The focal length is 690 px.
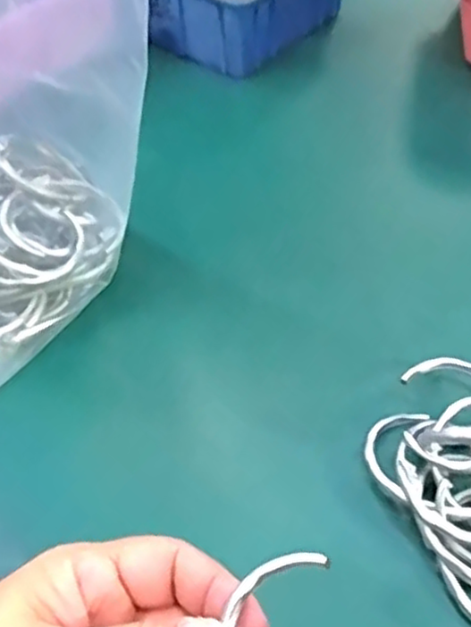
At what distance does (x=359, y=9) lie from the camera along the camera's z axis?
66.4cm

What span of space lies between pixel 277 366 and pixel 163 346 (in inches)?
2.56

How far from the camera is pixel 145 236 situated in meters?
0.424

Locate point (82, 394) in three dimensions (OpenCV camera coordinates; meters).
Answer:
(-0.081, 0.043, 0.373)

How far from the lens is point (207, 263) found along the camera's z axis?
0.423 m

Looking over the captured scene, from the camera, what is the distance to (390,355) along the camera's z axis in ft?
1.250

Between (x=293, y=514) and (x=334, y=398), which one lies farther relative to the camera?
(x=334, y=398)

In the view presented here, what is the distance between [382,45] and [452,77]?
74 mm

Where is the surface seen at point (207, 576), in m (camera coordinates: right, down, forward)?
(-0.009, 0.087, 0.231)

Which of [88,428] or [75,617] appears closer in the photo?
[75,617]

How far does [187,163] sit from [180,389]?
0.567ft

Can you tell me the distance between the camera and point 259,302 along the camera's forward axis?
0.409 m

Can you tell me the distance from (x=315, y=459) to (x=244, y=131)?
0.273 meters

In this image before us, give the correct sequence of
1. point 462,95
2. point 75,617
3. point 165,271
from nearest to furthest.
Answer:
point 75,617 → point 165,271 → point 462,95

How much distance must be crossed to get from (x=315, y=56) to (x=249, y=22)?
7.9 centimetres

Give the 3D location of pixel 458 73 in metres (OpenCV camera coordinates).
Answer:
(0.192, -0.206, 0.585)

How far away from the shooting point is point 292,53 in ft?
1.986

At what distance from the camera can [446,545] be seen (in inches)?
11.55

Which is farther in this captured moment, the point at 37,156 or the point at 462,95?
the point at 462,95

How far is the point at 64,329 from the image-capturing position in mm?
392

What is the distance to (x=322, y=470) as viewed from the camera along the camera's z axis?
0.338 m

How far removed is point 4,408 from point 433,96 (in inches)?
16.29

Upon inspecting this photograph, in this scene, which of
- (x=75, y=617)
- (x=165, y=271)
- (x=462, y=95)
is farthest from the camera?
(x=462, y=95)
